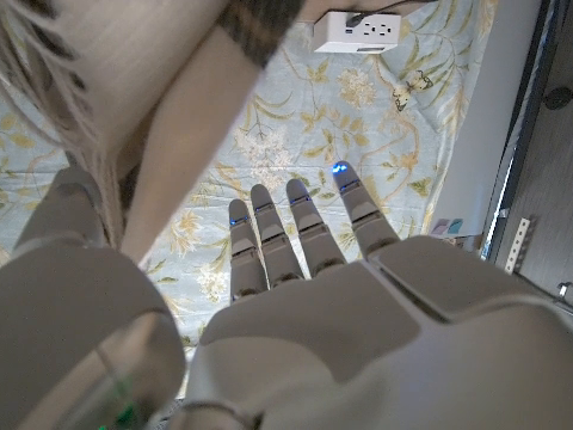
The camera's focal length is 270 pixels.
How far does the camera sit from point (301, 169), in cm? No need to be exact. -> Looks like 60 cm.
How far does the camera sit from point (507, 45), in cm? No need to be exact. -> Looks like 141 cm.
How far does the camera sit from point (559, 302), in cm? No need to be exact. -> Looks like 138 cm.
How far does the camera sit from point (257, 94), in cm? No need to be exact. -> Looks like 54 cm.
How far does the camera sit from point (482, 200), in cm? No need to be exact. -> Looks like 165 cm.
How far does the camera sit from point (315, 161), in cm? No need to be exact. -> Looks like 61 cm.
